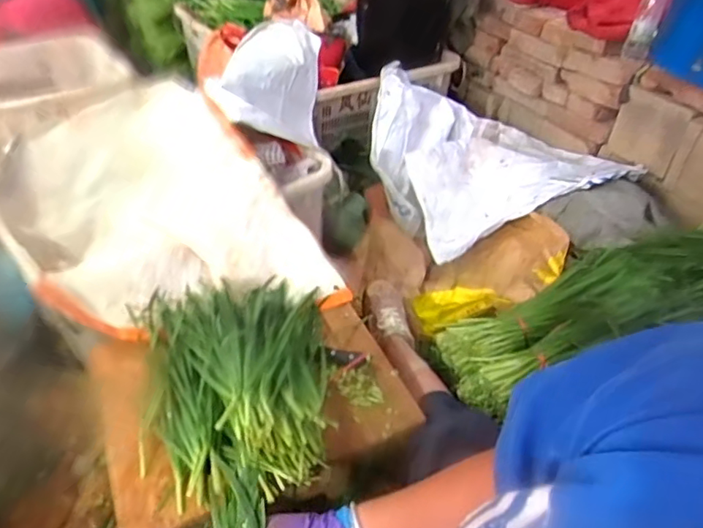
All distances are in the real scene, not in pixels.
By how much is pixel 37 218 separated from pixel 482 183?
1.169 metres

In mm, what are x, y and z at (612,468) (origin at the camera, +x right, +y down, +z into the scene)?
(121, 95, 264)

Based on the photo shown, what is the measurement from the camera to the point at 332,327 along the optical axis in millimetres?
1020

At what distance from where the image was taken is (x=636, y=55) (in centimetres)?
156.2

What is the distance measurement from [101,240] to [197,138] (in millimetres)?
345

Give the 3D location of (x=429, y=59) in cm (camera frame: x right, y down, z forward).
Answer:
(25.0, -65.7, 183.3)

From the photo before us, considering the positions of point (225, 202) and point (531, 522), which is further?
point (225, 202)

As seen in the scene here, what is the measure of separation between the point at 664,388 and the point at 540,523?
0.089 meters

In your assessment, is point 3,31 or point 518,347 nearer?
point 518,347

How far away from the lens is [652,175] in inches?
60.00

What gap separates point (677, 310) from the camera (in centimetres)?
101.9

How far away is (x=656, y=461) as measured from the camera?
0.245m

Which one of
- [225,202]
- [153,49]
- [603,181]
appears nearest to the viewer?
[225,202]

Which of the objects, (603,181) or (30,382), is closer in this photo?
(30,382)

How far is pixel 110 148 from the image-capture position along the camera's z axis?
4.547 feet

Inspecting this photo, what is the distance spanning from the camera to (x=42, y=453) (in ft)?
3.858

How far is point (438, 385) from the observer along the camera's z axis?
1.117 metres

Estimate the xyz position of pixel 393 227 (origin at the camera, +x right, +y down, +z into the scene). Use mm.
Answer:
(117, -101, 1589)

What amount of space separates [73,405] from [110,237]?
36.9 cm

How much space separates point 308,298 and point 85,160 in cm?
71.4

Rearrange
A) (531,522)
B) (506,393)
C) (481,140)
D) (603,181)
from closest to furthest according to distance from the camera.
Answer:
(531,522)
(506,393)
(603,181)
(481,140)

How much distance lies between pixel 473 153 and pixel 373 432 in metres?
1.057

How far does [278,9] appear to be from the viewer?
1.795 metres
